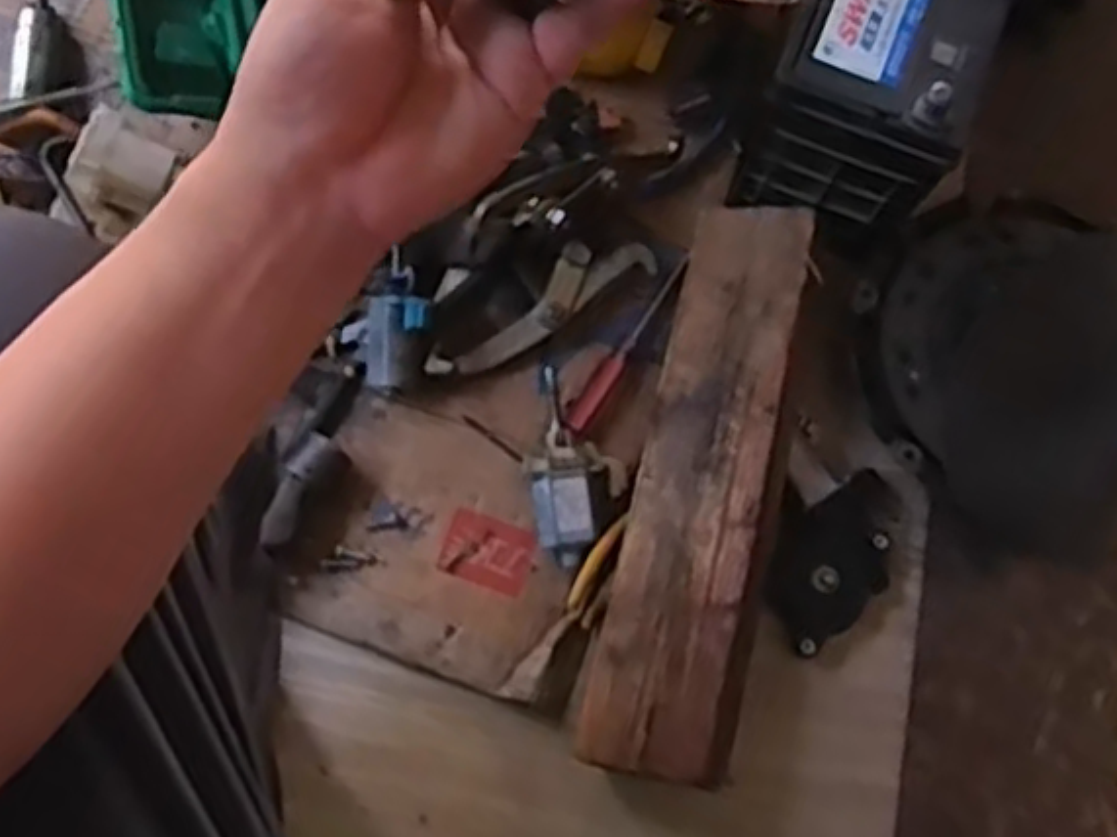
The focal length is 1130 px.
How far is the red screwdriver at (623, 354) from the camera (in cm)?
83.2
